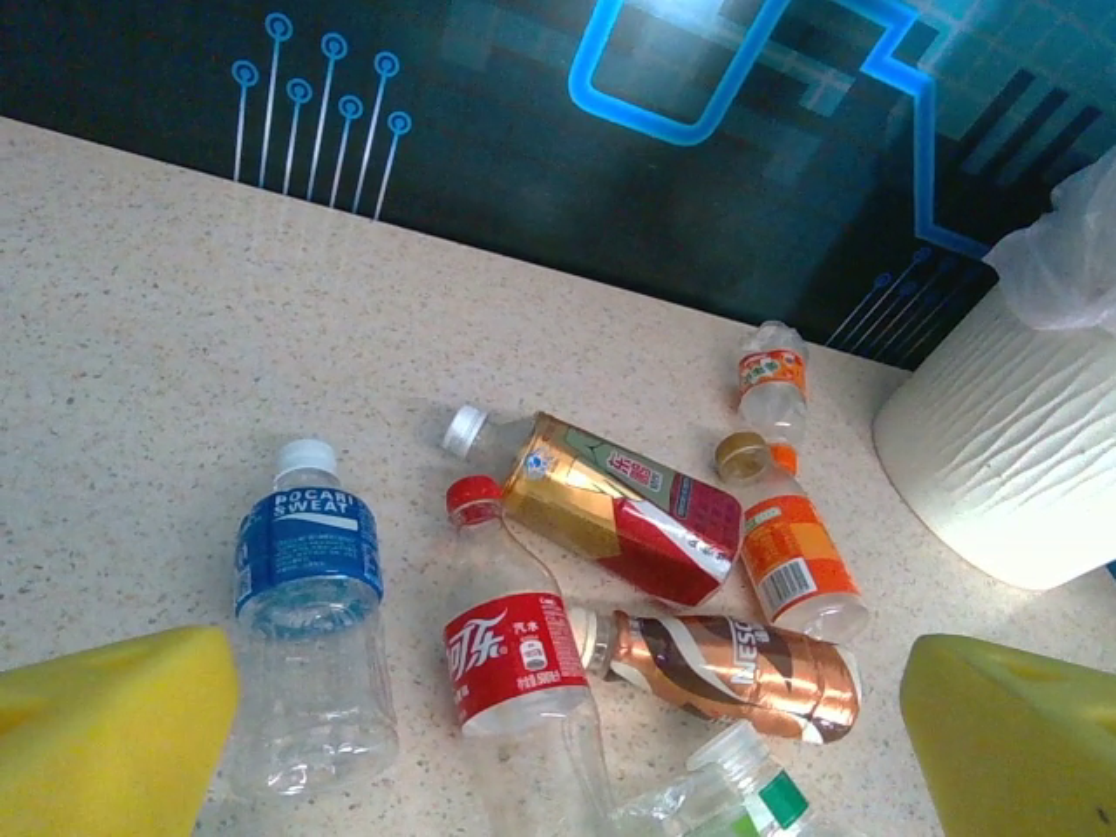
Query: length the blue-labelled bottle near 316,724 please
Measure in centimetres. Leave out the unit.
Result: 15.9
Query: gripper aperture needed for the blue-labelled bottle near 316,724? Measure in centimetres. Leave out the unit.
Result: 5.7
Query: Say the depth of the blue-labelled bottle near 316,724. Measure in centimetres. Leave out the unit.
Result: 24.7
